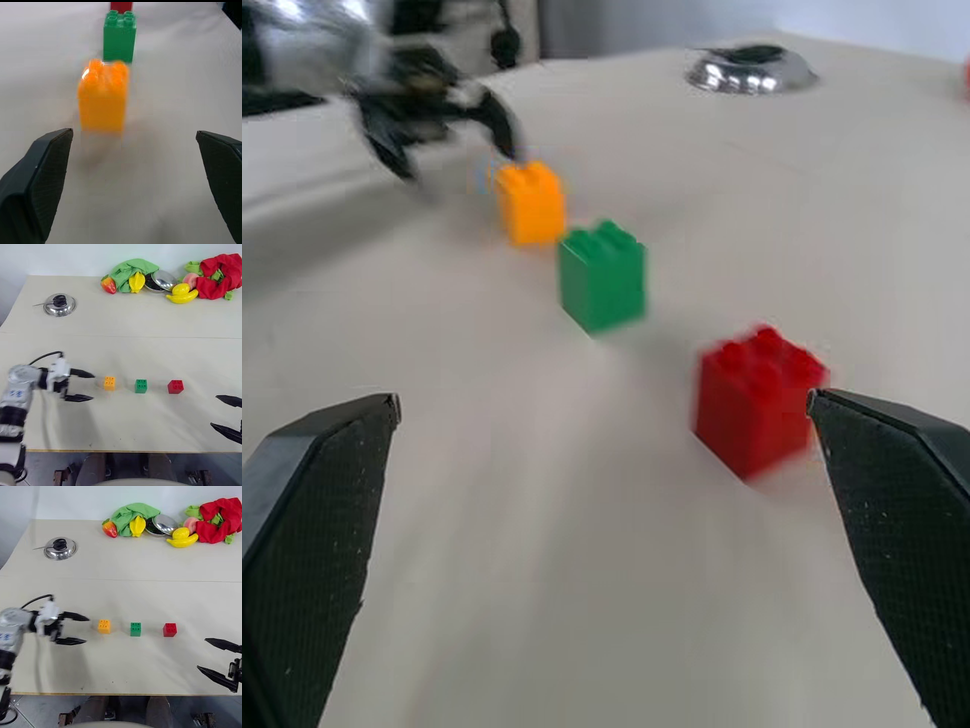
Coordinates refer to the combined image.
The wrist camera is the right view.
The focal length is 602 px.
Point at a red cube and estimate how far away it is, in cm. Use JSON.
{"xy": [759, 398], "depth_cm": 20.0}
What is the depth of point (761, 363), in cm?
20.6
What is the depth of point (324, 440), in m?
0.076
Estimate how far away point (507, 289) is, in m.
0.348
